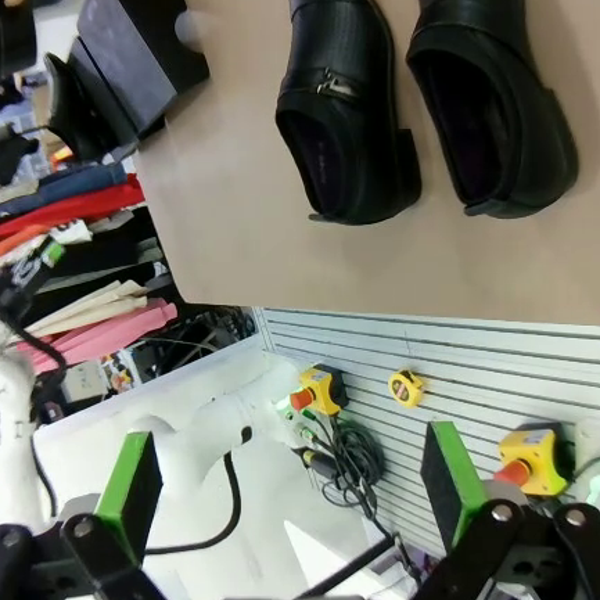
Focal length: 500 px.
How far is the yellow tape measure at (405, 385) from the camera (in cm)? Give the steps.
True size ≈ 5.8 cm
Opposite edges: (393, 374), (419, 399)
Size in pixels = √((419 - 393)² + (399 - 374)²) = 36 px
Depth = focal length × true size / size in pixels = 500 × 5.8 / 36 = 80.6 cm
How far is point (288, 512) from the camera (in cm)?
133.5
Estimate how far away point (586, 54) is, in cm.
26.7
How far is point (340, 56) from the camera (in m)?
0.393
